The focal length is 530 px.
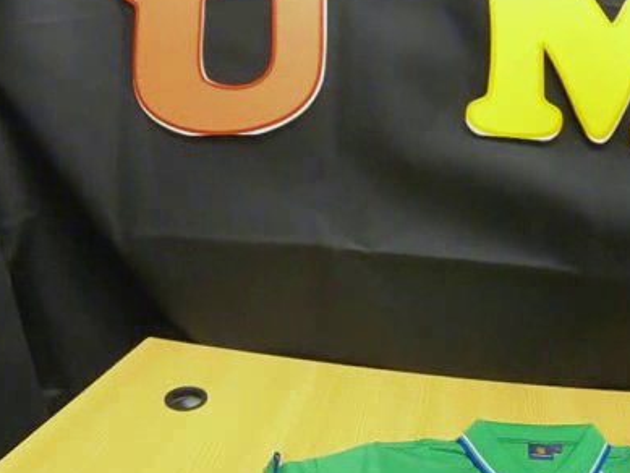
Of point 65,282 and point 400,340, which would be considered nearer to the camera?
point 400,340

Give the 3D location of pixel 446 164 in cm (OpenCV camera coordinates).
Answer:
(14.3, -9.2, 55.2)

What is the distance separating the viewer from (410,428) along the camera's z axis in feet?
1.62

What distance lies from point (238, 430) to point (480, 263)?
335 millimetres

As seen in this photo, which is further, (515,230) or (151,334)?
(151,334)

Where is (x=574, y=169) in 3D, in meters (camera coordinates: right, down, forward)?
(0.281, -0.092, 0.513)

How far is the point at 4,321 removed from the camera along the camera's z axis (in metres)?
0.67

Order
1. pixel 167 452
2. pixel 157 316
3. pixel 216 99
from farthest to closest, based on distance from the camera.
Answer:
pixel 157 316, pixel 216 99, pixel 167 452

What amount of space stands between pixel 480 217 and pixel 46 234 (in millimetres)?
589

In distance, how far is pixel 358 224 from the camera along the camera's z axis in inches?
23.26

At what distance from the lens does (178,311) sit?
681 mm

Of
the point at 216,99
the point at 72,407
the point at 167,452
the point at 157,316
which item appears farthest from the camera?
the point at 157,316

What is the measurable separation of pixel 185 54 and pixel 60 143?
0.22 meters

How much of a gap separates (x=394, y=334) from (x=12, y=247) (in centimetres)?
56.1

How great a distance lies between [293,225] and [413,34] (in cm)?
28.8

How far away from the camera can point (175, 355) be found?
64.5 cm

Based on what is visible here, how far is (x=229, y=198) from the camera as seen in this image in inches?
24.45

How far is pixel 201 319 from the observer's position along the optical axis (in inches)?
26.77

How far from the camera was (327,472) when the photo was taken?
1.381 feet

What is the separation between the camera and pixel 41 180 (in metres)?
0.67

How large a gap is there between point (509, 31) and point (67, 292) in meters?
0.71

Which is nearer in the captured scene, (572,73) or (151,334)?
(572,73)

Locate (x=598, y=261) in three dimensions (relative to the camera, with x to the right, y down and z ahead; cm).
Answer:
(32.1, 2.1, 52.5)
